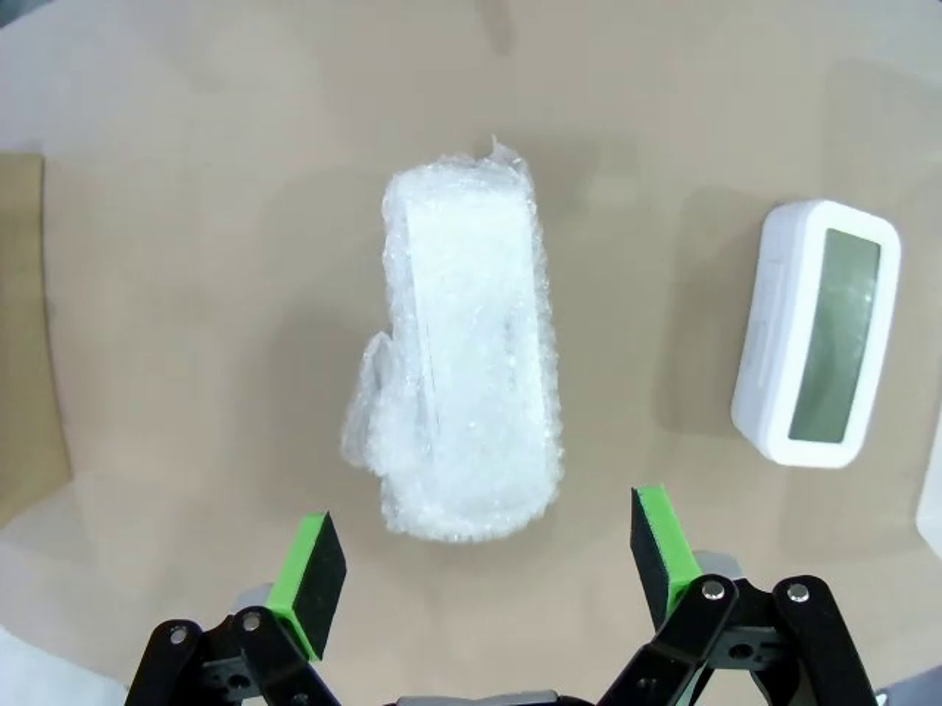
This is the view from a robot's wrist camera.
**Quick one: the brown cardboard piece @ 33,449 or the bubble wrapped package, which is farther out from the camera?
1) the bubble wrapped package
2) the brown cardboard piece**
2) the brown cardboard piece

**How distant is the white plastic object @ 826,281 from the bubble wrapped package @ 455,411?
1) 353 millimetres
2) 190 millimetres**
2) 190 millimetres

